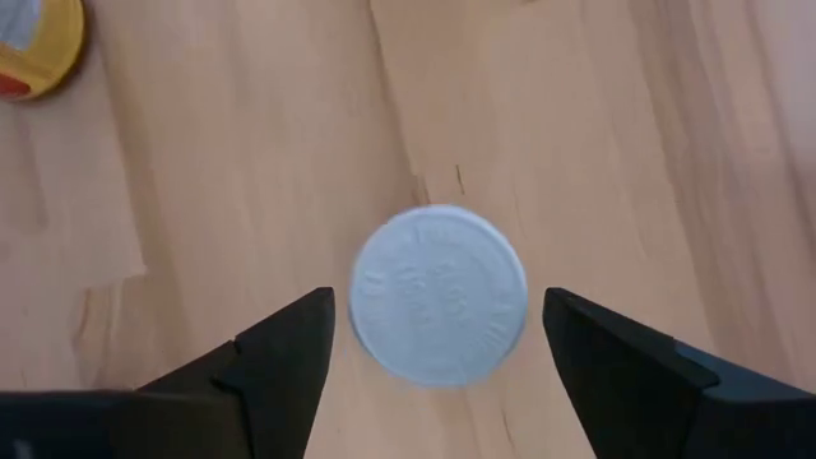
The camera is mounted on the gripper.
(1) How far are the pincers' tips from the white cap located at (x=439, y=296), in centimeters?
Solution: 0.7
